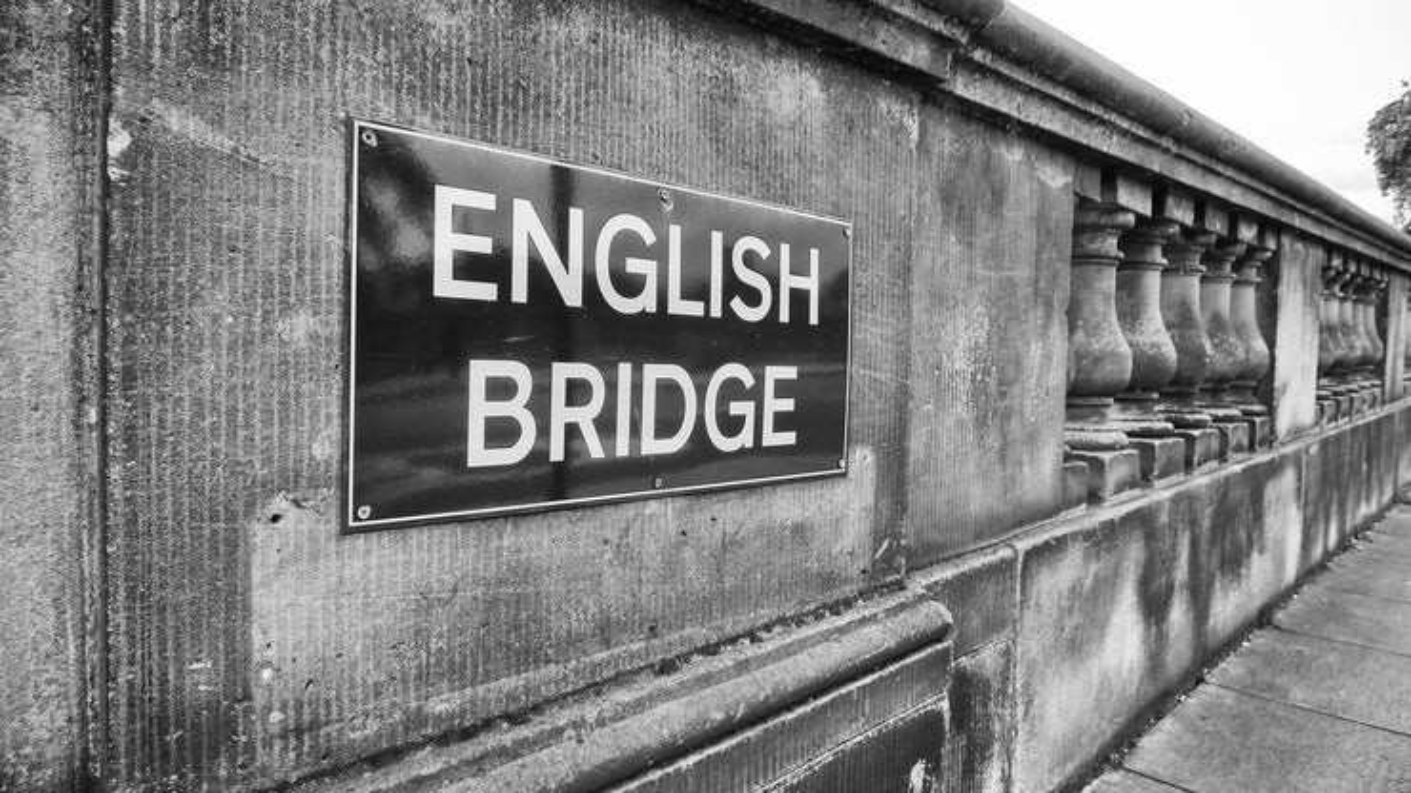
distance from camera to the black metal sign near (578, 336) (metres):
1.235
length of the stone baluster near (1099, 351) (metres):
0.684
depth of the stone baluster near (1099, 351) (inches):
93.6
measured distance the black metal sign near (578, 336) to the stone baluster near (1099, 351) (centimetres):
155.6
